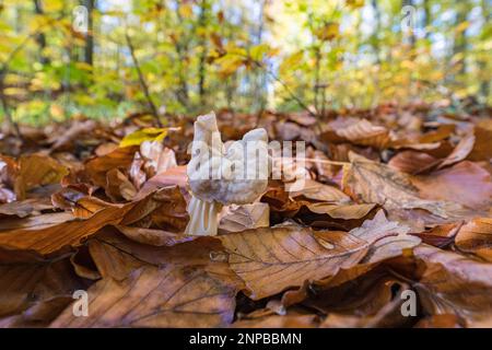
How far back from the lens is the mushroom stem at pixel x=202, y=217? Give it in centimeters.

about 29.8 centimeters

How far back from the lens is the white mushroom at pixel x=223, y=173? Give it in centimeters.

about 26.3 centimeters

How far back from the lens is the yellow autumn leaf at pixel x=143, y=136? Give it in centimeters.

about 42.2 centimeters

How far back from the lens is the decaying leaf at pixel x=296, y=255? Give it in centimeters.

about 27.8 centimeters

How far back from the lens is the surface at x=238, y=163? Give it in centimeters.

about 26.8 centimeters

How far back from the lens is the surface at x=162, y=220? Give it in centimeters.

about 30.7 centimeters

